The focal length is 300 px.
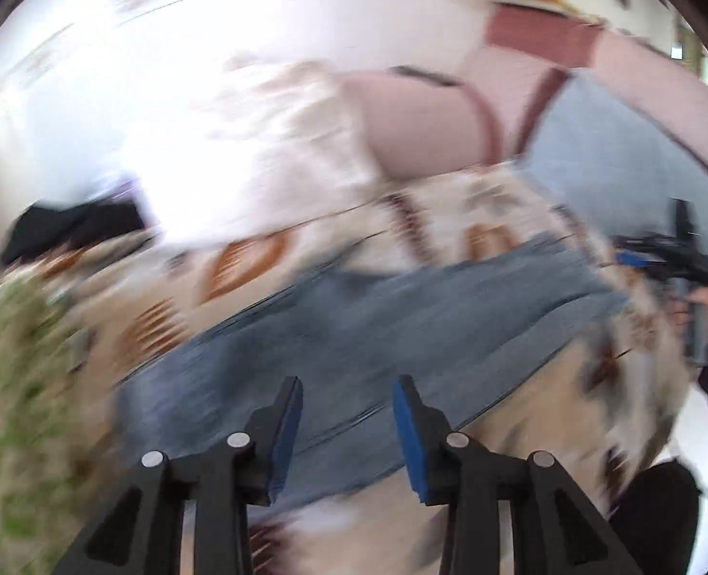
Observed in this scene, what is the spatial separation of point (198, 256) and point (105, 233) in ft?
0.629

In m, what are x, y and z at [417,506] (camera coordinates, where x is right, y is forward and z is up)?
(0.056, 0.198, -0.185)

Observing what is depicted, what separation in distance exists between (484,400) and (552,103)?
29.61 inches

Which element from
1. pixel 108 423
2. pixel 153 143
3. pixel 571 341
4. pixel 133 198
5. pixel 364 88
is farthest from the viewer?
pixel 364 88

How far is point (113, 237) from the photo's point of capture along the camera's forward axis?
37.9 centimetres

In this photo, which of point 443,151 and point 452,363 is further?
point 443,151

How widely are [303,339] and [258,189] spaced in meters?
0.234

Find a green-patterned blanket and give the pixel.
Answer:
(9,409)

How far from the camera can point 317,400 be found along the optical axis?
0.261 m

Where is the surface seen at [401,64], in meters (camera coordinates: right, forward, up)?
(0.143, 0.678, 0.652)

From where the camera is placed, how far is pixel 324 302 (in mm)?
330

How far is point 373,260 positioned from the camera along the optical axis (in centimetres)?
40.6

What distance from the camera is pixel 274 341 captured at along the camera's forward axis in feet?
0.963

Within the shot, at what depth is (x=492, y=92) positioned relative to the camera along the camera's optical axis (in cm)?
66.2

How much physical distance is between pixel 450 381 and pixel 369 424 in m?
0.094

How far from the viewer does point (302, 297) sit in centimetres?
32.6

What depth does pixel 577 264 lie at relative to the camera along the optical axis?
1.309 feet

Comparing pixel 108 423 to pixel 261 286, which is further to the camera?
pixel 261 286

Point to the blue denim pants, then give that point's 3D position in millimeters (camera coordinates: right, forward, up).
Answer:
(375, 332), at (23, 320, -49)
